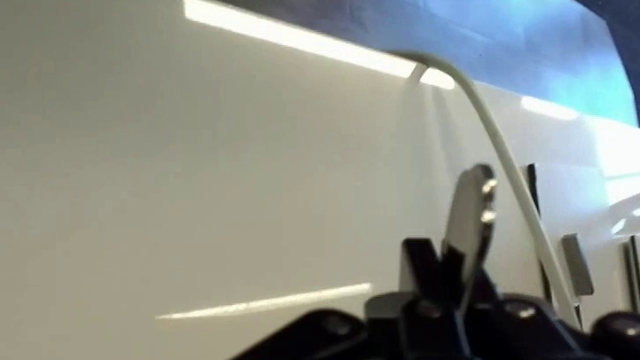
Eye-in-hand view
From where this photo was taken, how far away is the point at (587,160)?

approx. 0.694 m

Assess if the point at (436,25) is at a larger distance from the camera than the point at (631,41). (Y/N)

N

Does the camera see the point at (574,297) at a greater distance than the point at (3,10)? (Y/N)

Y

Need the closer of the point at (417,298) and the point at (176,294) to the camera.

the point at (417,298)

